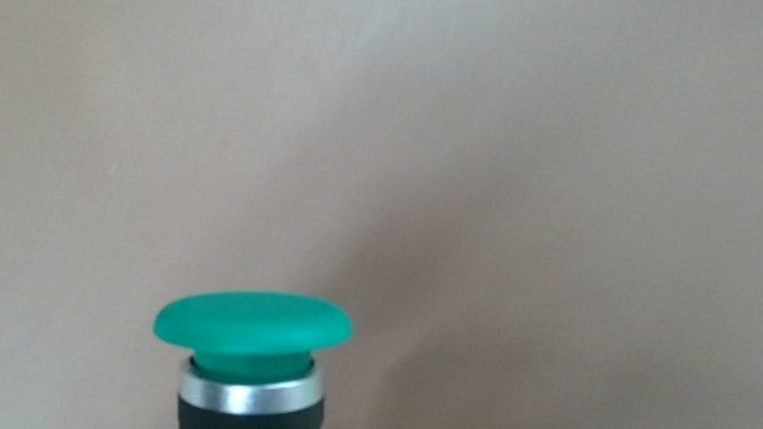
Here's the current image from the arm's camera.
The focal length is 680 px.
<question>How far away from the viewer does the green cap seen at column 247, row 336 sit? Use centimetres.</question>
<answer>13.2</answer>
